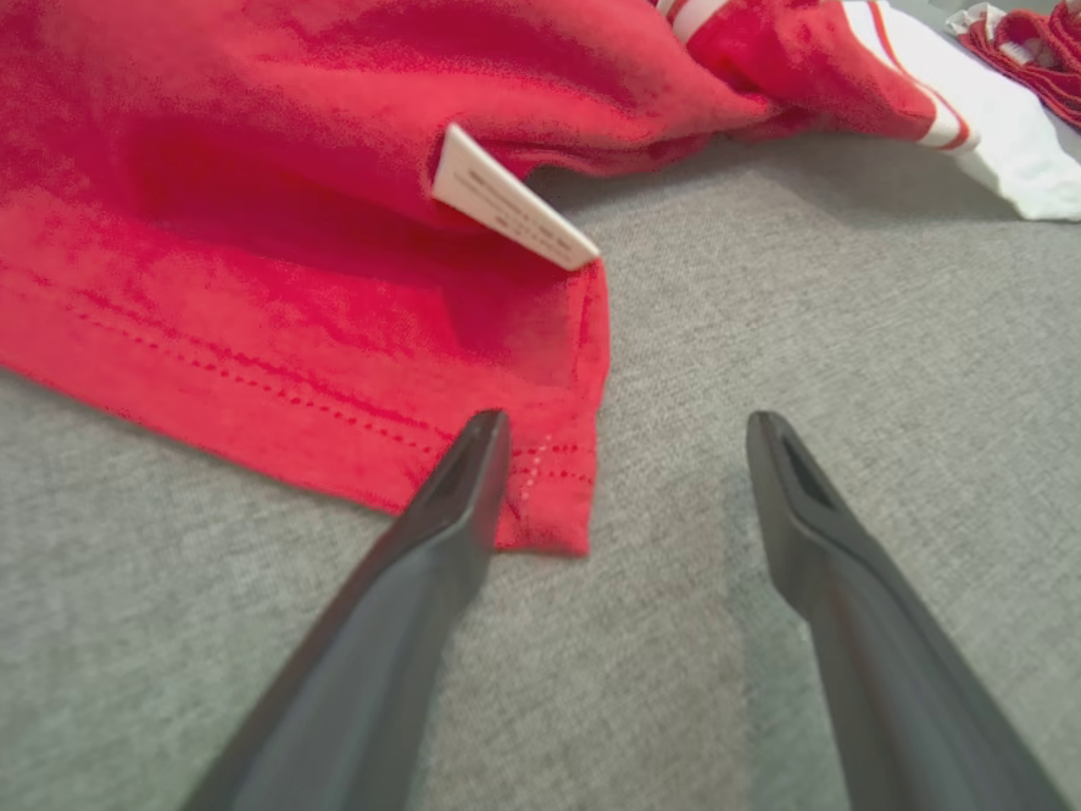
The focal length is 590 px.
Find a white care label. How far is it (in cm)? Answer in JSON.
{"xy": [478, 185], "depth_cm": 9.5}
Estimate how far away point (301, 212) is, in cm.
11.1
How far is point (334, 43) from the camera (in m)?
0.09
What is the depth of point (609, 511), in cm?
9.9
